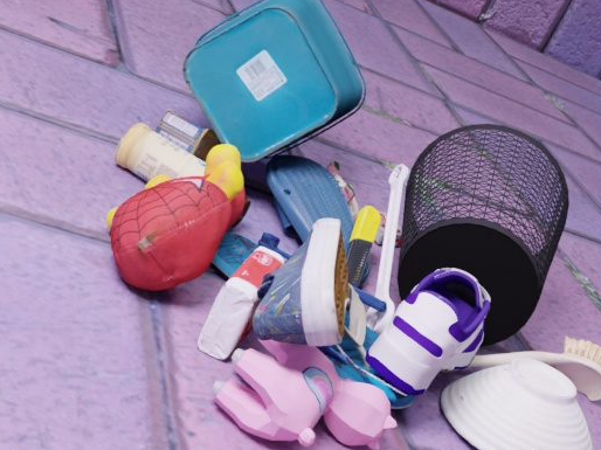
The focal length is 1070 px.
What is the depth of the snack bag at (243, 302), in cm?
103.7
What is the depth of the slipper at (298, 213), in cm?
131.3
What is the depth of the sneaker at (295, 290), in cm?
99.4
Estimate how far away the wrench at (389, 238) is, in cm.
126.2
